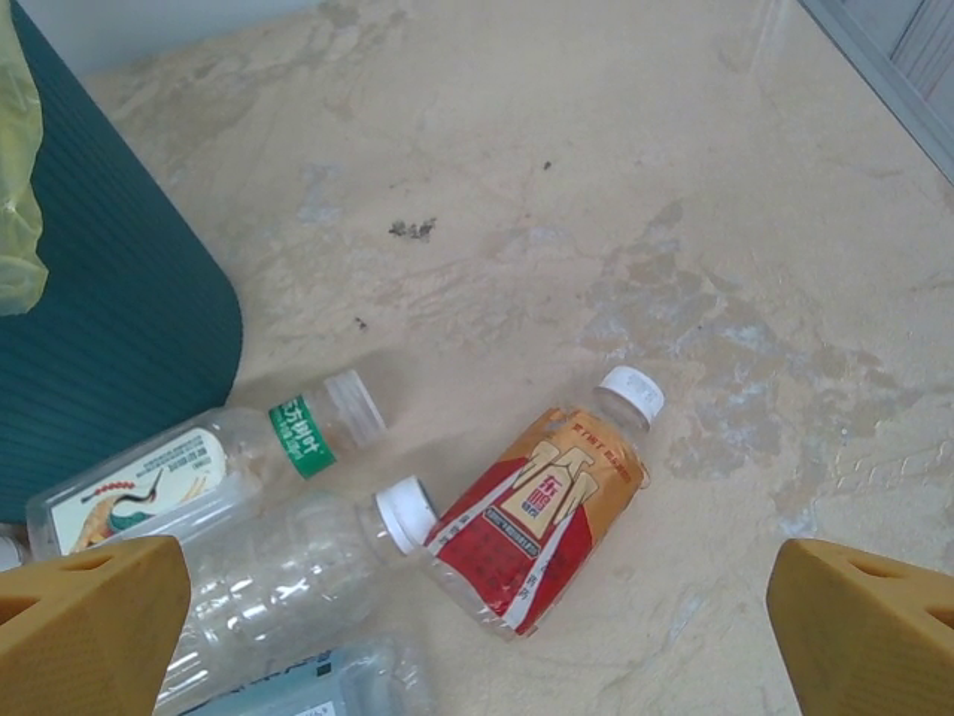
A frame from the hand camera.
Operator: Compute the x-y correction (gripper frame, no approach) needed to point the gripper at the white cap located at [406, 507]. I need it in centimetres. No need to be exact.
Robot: Left by 3 centimetres, down by 11 centimetres.
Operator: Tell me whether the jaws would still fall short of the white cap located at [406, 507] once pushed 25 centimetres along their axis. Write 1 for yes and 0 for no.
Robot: 0
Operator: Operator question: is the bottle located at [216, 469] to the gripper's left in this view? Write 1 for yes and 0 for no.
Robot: 1
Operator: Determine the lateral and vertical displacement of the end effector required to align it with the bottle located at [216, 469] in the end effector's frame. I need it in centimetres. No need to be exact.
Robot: Left by 12 centimetres, down by 10 centimetres.
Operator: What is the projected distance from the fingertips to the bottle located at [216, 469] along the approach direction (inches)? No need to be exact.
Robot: 6 inches.
